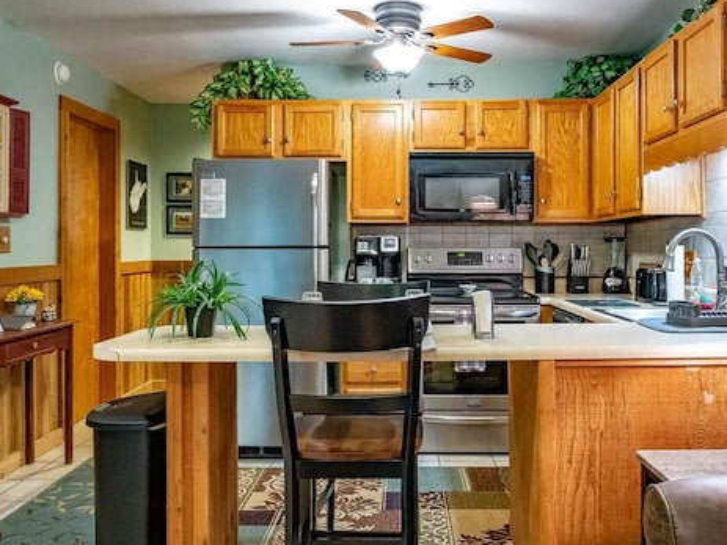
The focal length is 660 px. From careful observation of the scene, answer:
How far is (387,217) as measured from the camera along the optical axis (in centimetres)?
418

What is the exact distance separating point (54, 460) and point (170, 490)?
2.20 metres

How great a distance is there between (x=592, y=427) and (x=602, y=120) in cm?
257

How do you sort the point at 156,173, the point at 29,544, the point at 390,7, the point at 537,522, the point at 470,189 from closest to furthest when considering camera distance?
1. the point at 537,522
2. the point at 29,544
3. the point at 390,7
4. the point at 470,189
5. the point at 156,173

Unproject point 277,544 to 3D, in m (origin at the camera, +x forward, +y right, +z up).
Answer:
(2.66, -0.34, -1.08)

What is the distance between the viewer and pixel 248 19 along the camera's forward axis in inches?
139

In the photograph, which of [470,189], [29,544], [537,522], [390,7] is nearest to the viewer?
[537,522]

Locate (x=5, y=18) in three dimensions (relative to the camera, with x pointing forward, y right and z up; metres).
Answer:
(3.53, -1.90, 1.36)

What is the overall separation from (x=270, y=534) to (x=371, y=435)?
1086 millimetres

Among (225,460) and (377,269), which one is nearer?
(225,460)

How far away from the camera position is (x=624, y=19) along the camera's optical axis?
3484 millimetres

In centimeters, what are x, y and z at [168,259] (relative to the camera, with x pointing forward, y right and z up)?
(550, -161, 11)

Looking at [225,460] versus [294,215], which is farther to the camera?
[294,215]

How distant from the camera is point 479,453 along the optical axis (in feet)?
12.3

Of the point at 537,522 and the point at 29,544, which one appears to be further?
the point at 29,544

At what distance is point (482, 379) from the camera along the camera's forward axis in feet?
12.3

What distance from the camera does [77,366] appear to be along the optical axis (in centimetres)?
450

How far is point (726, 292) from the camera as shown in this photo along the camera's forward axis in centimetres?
237

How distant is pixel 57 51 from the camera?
159 inches

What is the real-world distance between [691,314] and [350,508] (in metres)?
1.70

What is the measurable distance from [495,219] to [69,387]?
2.66 meters

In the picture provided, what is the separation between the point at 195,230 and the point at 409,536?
2.46 m

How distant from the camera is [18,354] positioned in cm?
316
